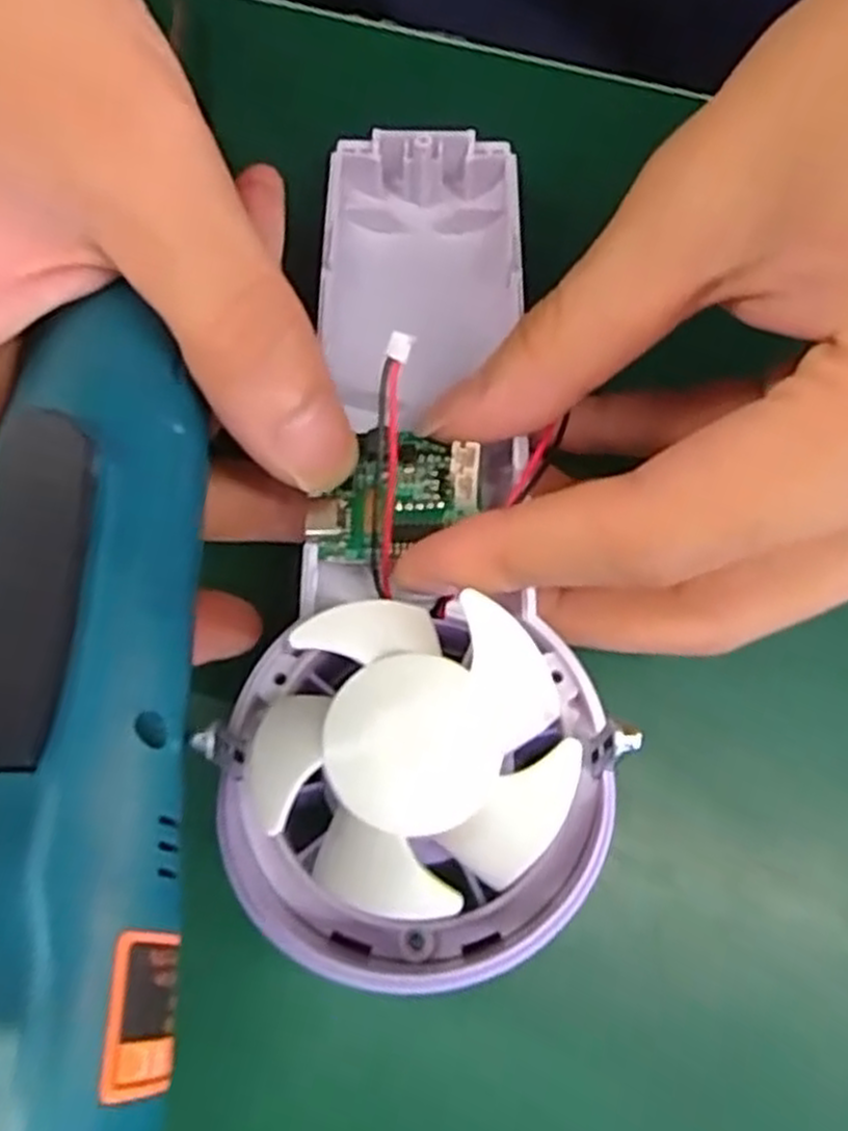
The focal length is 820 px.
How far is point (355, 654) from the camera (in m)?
0.14
